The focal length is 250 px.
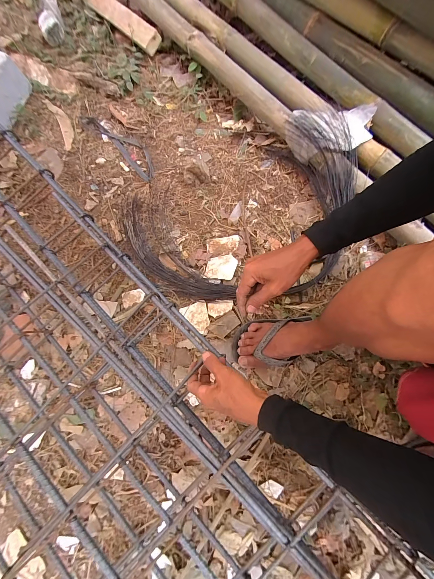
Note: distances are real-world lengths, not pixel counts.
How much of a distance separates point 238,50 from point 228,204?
0.42 m

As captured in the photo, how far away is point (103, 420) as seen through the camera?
0.55m

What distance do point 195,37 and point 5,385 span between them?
1.01m

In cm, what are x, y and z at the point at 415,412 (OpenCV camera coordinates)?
(20.6, 12.8, 25.9)

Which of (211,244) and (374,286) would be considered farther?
(211,244)

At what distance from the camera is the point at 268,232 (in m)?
0.67

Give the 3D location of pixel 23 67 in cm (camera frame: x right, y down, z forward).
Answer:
(-56.0, -63.9, 69.7)

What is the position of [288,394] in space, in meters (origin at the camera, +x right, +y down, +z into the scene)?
(0.170, 0.251, 0.585)

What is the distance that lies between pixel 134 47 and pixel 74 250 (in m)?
0.63

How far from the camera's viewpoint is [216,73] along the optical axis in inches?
27.02

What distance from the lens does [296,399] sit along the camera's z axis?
0.58m

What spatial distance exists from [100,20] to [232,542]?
1.42 metres

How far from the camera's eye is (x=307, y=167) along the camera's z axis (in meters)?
0.66

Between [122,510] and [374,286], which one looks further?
[122,510]

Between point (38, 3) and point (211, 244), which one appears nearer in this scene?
point (211, 244)

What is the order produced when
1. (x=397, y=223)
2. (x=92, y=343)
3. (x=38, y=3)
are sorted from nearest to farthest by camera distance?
(x=397, y=223), (x=92, y=343), (x=38, y=3)

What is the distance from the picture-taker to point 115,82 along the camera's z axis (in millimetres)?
712

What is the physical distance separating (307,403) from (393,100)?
2.448 ft

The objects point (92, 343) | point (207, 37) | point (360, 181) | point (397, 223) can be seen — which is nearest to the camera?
point (397, 223)

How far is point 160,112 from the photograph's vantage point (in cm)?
72.0

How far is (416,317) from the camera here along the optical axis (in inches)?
7.30

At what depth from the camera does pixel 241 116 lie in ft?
2.41

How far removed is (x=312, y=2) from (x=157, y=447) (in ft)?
3.60
